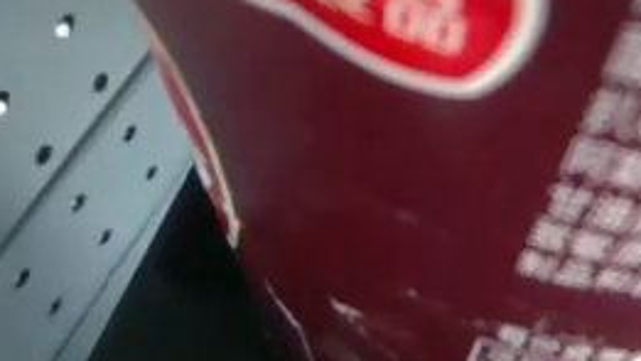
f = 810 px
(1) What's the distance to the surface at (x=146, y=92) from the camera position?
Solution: 9.4 inches
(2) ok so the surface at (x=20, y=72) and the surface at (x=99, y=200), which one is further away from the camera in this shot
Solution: the surface at (x=99, y=200)
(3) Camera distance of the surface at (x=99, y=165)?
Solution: 9.1 inches
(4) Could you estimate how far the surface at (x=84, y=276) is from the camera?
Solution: 9.7 inches
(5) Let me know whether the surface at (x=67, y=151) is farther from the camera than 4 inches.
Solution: yes
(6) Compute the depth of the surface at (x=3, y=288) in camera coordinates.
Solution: 8.5 inches
